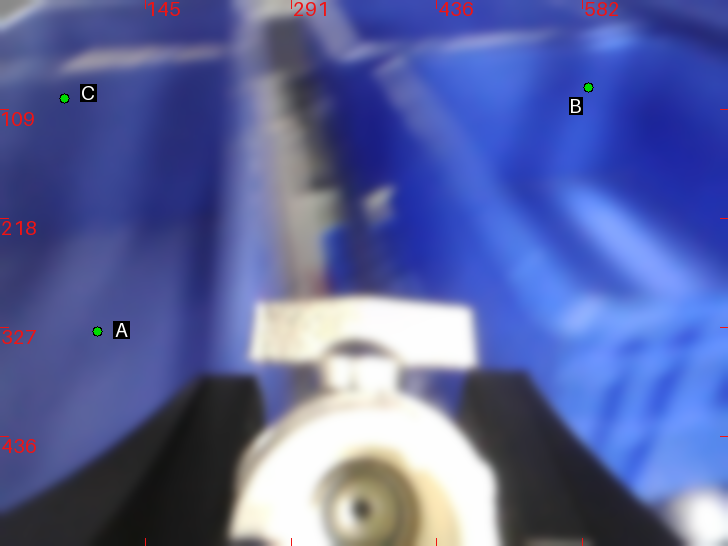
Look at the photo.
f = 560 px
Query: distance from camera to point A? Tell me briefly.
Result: Roughly 46.4cm from the viewpoint.
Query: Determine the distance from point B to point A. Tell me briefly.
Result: About 55.7cm, straight-line.
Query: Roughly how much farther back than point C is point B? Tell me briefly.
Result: Roughly 10.3cm.
